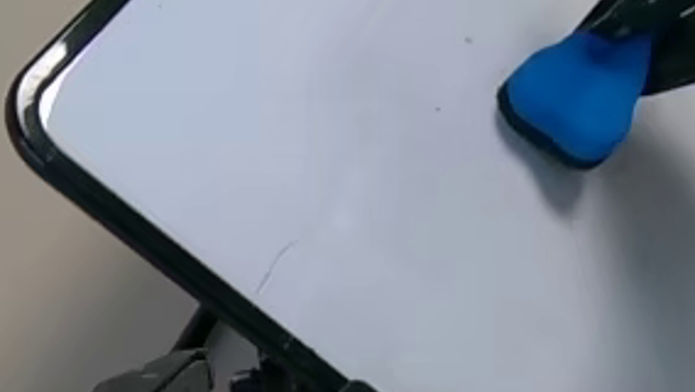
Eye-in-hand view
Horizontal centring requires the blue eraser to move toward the left.
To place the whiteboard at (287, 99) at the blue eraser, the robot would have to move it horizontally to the right in the image.
